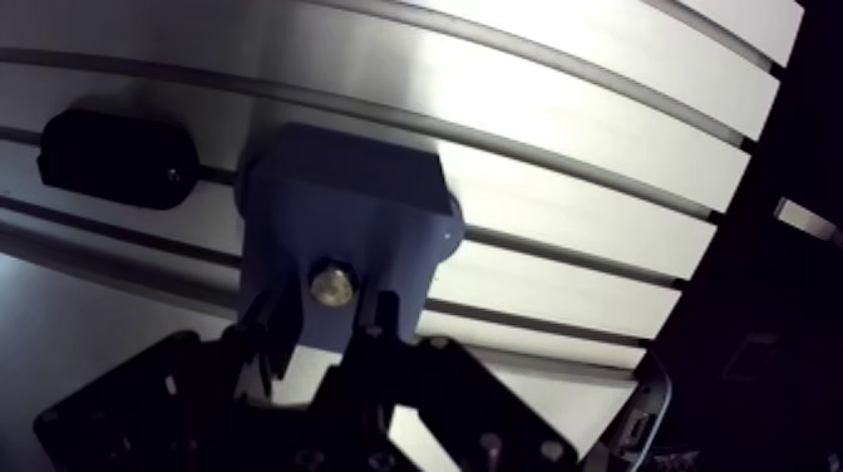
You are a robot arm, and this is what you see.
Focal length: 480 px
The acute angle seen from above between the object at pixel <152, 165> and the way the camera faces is 70°.
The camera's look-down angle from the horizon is 62°.
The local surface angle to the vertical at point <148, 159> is 80°.
